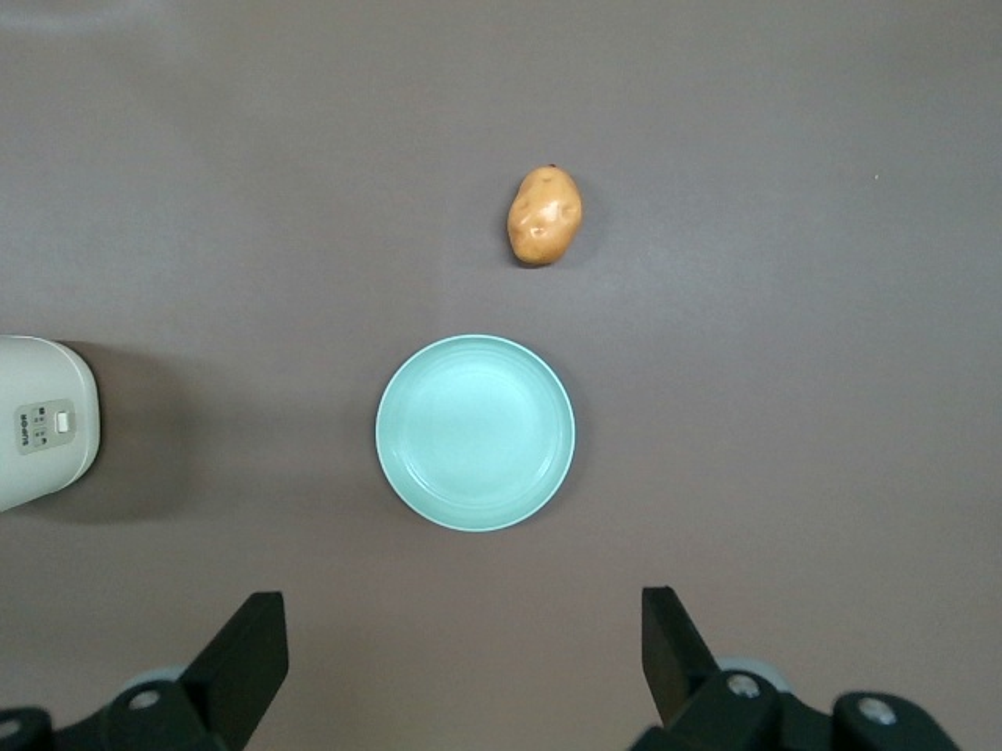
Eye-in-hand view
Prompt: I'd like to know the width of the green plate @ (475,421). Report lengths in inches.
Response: 7.7 inches

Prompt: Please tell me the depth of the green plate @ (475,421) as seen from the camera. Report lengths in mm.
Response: 612 millimeters

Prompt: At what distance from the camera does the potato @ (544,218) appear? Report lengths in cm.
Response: 55.3 centimeters

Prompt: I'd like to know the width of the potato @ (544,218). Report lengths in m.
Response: 0.064 meters

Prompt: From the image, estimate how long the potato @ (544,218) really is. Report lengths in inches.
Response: 3.6 inches

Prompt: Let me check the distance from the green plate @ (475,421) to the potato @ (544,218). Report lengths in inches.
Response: 8.3 inches

